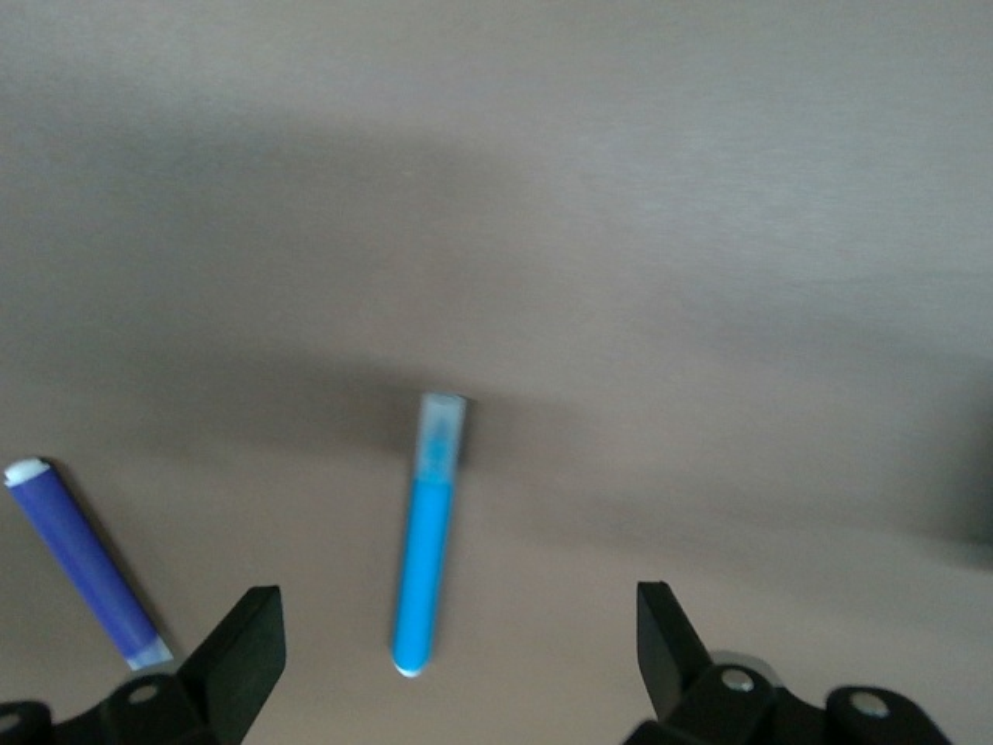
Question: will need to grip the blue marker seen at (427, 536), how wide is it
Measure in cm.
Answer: Side to side, the width of the blue marker seen at (427, 536) is about 1.8 centimeters.

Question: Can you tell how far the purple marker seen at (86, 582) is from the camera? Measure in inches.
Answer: From the viewpoint of this photo, the purple marker seen at (86, 582) is 9.9 inches away.

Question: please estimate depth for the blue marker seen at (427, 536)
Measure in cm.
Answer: The camera sees the blue marker seen at (427, 536) at a depth of 24.3 centimeters.

